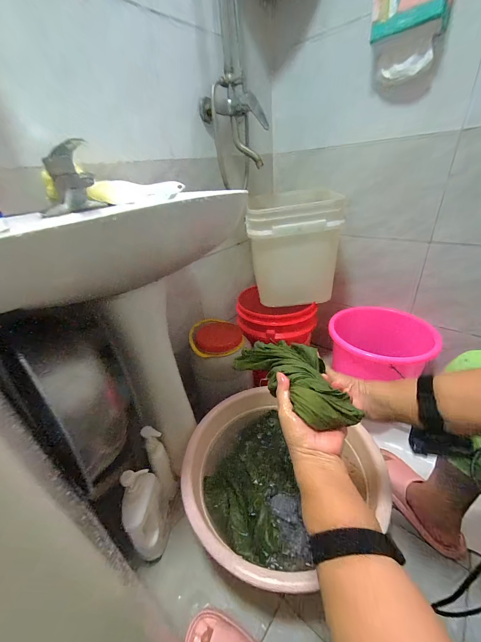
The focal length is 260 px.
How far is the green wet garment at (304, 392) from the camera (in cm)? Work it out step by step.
Edge pixels: (255, 343), (358, 423)
Real size ≈ 20.6 cm
Apparent size = sqrt((358 - 255)^2 + (423 - 343)^2) = 130 px
Depth = focal length * real size / apparent size = 260 * 20.6 / 130 = 41.2 cm
